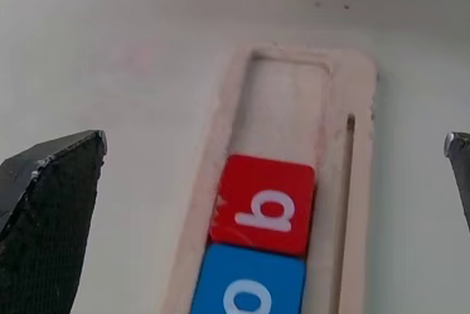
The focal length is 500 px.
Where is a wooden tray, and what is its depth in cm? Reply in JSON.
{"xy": [291, 104], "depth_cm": 19.3}
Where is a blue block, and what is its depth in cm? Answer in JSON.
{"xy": [247, 302], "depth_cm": 14.7}
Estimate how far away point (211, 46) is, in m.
0.214
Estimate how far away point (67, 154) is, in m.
0.082
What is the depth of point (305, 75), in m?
0.200
